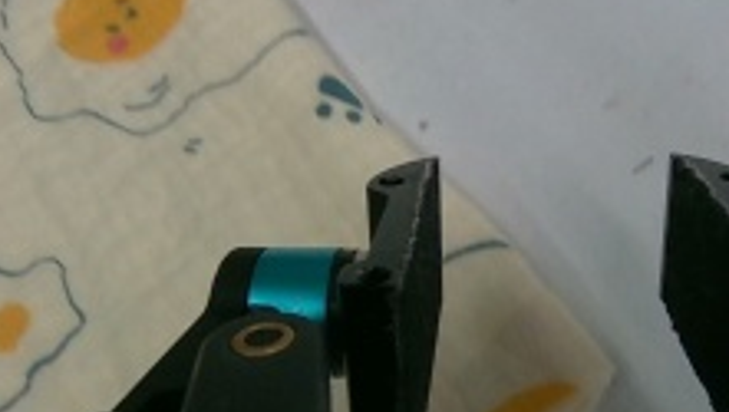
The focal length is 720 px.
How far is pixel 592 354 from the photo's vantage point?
116mm

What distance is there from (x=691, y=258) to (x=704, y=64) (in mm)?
61

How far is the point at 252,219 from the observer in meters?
0.148

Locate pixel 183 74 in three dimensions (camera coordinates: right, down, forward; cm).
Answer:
(-4.0, -3.0, 17.0)

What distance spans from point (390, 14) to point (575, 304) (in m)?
0.077

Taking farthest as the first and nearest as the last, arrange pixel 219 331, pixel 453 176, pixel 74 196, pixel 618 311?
1. pixel 74 196
2. pixel 453 176
3. pixel 618 311
4. pixel 219 331

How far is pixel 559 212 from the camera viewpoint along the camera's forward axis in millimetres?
128

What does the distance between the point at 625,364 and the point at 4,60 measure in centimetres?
16.3

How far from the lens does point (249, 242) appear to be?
146 mm

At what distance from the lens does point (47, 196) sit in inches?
6.60

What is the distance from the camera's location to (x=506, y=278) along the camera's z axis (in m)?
0.126

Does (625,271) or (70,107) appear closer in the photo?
(625,271)

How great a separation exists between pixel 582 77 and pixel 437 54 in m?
0.031

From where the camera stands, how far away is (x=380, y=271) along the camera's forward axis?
7.5 cm

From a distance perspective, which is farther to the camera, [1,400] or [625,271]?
[1,400]

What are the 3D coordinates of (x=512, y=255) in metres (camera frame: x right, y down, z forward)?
(0.027, 0.009, 0.128)

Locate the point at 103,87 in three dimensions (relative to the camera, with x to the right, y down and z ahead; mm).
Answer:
(-59, -28, 176)

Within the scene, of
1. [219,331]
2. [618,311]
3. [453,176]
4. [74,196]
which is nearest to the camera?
[219,331]

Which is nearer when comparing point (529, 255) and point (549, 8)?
point (529, 255)

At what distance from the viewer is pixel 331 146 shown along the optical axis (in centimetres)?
14.9

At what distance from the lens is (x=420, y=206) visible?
0.088 m

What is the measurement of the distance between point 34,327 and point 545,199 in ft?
0.340

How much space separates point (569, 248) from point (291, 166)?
5.9 cm
